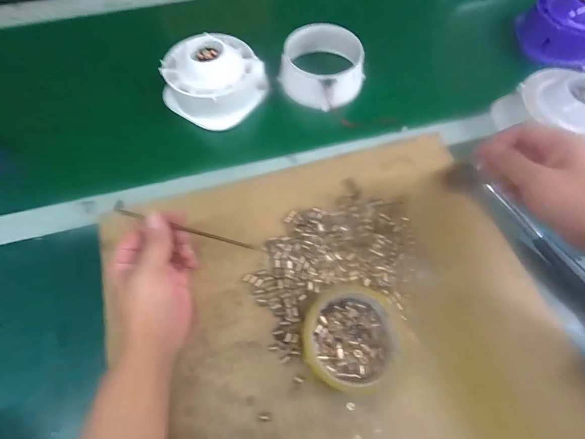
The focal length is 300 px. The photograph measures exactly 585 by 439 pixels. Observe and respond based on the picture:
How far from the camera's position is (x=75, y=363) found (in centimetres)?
31.9

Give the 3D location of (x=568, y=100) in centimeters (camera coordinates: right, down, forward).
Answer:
(34.9, -15.0, 38.5)

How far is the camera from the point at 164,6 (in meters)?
0.577

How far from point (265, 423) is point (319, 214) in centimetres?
21.9

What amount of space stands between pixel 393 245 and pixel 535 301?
166 millimetres

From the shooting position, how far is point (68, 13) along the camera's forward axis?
21.68 inches

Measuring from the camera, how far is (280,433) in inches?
10.96

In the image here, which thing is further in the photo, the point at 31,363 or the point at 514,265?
the point at 514,265

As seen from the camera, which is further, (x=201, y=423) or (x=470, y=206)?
(x=470, y=206)

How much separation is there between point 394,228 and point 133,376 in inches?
11.65

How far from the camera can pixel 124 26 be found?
0.584 metres

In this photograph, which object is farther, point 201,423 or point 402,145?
point 402,145

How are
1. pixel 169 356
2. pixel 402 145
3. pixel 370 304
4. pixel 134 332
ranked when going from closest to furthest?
pixel 134 332, pixel 169 356, pixel 370 304, pixel 402 145

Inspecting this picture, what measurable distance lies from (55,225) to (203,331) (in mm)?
226

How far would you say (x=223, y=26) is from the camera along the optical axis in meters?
0.607

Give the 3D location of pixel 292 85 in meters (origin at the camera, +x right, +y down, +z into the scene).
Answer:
(0.000, -0.199, 0.453)

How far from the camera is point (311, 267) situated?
33.9cm

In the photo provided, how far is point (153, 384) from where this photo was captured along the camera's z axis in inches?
10.26

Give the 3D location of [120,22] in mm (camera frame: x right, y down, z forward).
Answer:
(-327, -374, 578)

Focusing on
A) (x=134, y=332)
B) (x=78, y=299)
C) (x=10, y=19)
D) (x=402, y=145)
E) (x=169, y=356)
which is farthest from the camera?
(x=10, y=19)

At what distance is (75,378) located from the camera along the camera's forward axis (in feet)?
1.028

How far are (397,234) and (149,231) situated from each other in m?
0.264

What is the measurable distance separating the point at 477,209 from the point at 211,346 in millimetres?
345
